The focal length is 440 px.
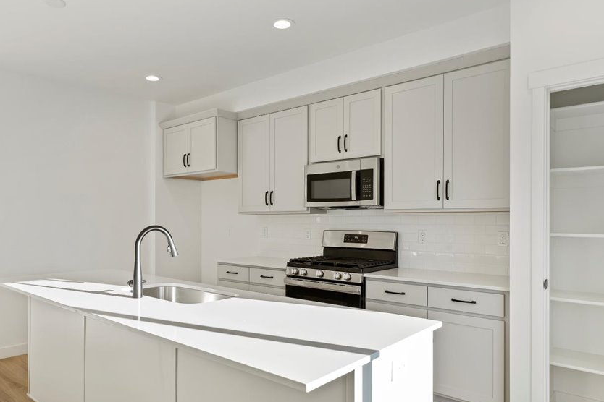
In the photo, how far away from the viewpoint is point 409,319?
1925 millimetres

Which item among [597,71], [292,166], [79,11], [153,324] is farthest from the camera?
[292,166]

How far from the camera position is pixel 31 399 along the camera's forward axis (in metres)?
2.94

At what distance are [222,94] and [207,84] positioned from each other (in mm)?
348

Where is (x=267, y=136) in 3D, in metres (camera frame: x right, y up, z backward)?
(-0.34, 0.63, -4.36)

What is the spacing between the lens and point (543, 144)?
2.57m

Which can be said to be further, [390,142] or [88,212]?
[88,212]

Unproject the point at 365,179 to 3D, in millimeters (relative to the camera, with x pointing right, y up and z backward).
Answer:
(495, 163, -3582)

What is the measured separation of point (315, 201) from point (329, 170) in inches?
12.0

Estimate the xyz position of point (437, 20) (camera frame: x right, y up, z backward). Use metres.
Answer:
(0.97, 1.30, -3.38)

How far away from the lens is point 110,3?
290cm

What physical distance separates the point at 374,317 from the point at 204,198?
156 inches

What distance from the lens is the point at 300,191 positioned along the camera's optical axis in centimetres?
406

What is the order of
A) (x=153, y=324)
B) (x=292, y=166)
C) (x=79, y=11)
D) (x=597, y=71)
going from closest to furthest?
1. (x=153, y=324)
2. (x=597, y=71)
3. (x=79, y=11)
4. (x=292, y=166)

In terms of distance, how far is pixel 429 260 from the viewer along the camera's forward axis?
3.60 m

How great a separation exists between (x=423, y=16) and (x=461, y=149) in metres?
0.99

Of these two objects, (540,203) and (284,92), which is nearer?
(540,203)

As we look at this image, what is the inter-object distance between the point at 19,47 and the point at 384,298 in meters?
3.52

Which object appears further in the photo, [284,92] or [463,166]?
[284,92]

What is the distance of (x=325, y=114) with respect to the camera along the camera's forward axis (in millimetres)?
3901

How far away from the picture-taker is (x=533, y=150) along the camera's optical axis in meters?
2.59

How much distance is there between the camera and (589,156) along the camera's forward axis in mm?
2993

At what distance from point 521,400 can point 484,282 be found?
2.34ft
